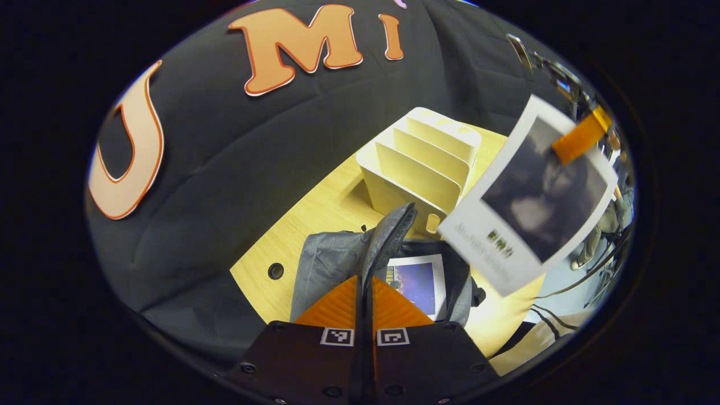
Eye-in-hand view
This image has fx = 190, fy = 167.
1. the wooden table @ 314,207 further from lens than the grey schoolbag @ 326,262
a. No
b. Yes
b
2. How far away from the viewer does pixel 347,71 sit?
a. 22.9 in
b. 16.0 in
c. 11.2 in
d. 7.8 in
b
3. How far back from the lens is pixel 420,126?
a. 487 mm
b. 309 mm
a
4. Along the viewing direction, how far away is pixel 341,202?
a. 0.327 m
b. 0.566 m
b
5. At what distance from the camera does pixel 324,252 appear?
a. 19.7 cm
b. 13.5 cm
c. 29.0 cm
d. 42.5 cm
d
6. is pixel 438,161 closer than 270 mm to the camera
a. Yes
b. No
b
